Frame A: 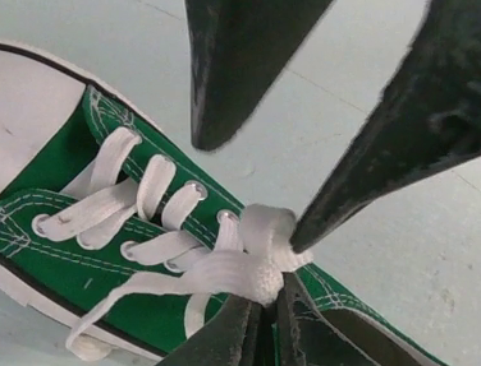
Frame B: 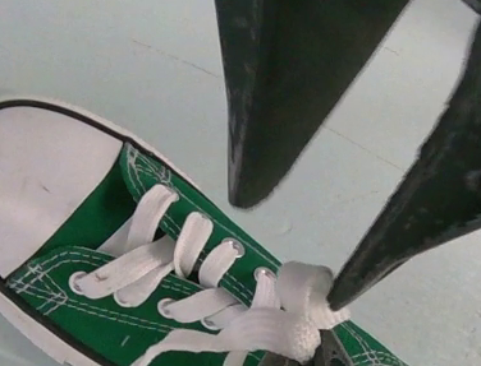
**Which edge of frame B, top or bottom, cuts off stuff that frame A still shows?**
bottom

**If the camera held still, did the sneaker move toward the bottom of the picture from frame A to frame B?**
yes

